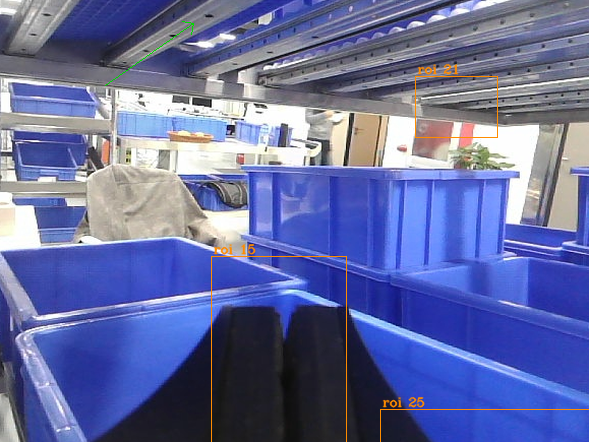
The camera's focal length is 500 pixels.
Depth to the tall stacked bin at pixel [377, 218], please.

About 30.7 inches.

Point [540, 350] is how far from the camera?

Point [540, 350] sits about 22.3 inches away.

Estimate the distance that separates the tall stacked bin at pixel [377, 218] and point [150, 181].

52.2 inches or so.

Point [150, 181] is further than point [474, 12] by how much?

50.1 inches behind.

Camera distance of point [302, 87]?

Somewhere near 41.2 inches.

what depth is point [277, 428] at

That's 3.1 inches.

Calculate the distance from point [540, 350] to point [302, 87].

~27.0 inches

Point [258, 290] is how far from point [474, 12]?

Roughly 17.3 inches.

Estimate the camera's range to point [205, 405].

I'd say 3.2 inches.

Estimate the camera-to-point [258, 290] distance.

Close to 24.5 inches.

